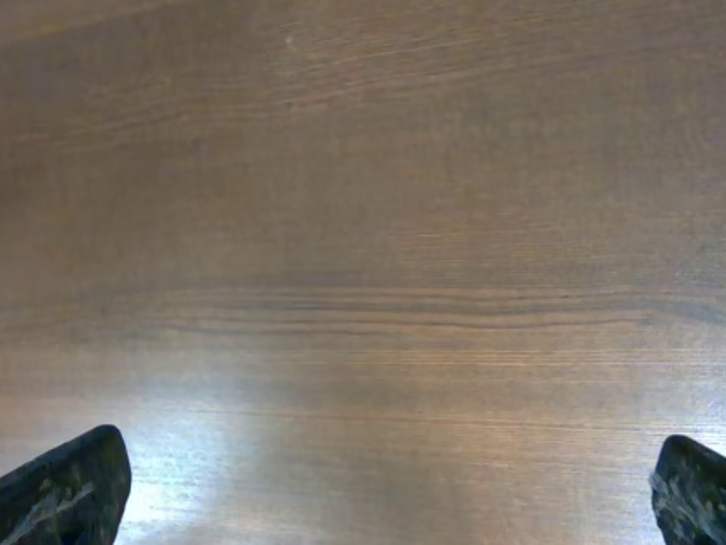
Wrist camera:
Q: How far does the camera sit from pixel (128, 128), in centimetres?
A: 47.4 centimetres
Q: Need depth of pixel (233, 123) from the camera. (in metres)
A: 0.439 metres
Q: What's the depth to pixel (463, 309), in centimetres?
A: 39.3 centimetres
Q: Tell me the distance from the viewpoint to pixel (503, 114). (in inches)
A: 14.5 inches
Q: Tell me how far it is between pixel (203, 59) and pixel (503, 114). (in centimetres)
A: 24.4 centimetres
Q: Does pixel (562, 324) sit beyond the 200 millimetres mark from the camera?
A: yes
